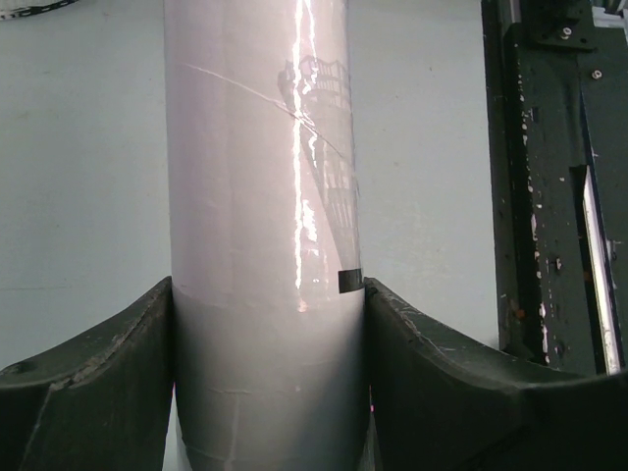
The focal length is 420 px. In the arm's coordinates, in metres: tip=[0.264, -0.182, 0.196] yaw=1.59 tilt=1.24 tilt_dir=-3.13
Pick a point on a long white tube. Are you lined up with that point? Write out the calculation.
Long white tube: at (262, 182)
Where the gripper would land if lowered vertically: (273, 287)
Offset right in the image ≈ -0.003 m
Offset up in the image ≈ 0.014 m
Image right, in the arm's axes = (cos(yaw), sin(yaw)) = (cos(1.59), sin(1.59)) = (-0.019, 1.000)
Image up, in the arm's axes = (-sin(yaw), cos(yaw)) = (-1.000, -0.019)
Move = offset right * image right + offset up * image up = -0.003 * (-0.019, 1.000) + 0.014 * (-1.000, -0.019) = (-0.014, -0.003) m
Goal = tip + move = (0.264, -0.182) + (-0.014, -0.003) = (0.250, -0.185) m
Length of the move = sqrt((-0.014)^2 + (-0.003)^2) = 0.014 m
Lined up (within 0.02 m)? 0.014 < 0.02, so yes
